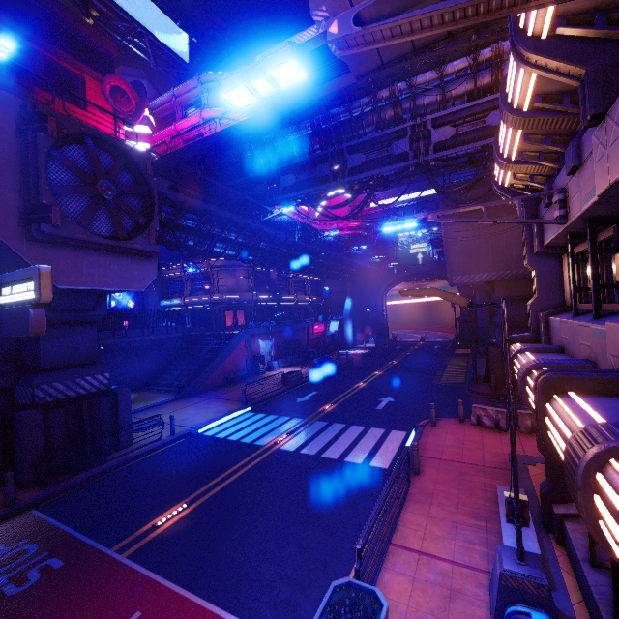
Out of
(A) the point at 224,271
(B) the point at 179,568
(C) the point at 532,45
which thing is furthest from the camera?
(A) the point at 224,271

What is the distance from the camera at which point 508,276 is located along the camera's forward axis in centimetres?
2116

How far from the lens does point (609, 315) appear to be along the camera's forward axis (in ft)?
15.6

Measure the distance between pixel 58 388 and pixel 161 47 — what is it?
4507 centimetres

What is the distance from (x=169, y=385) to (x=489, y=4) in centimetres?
2877

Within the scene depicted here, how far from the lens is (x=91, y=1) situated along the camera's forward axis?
32.0 m

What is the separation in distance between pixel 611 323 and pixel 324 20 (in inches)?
166

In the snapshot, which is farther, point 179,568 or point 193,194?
point 193,194

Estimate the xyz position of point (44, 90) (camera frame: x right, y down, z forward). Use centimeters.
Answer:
(-2434, -2008, 2838)

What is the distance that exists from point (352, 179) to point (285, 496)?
56.8 ft

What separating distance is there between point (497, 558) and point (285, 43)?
8412mm

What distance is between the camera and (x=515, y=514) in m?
5.64

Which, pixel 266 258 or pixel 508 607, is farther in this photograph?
pixel 266 258

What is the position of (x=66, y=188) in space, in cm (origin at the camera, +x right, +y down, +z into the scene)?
(-812, -405, 1034)

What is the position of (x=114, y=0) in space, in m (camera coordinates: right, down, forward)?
(-20.52, -32.54, 32.59)

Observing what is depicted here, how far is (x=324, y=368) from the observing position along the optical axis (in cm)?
3177

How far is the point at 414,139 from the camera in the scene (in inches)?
692

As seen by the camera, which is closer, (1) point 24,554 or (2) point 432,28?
(2) point 432,28

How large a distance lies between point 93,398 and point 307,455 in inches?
380

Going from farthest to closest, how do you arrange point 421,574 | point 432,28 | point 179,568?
1. point 179,568
2. point 421,574
3. point 432,28

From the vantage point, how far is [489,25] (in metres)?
7.55

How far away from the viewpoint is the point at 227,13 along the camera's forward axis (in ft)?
206

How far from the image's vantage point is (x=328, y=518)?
896cm
